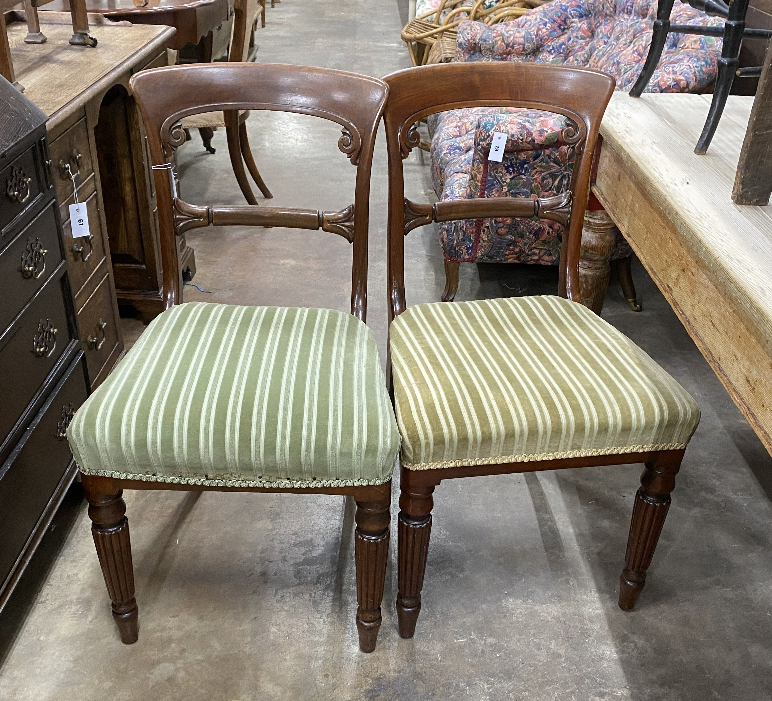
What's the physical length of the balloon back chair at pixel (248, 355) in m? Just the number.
0.85
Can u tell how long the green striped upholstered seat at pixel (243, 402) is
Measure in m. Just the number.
0.43
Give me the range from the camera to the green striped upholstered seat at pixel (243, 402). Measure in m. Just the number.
1.64
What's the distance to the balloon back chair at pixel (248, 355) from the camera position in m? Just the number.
1.74
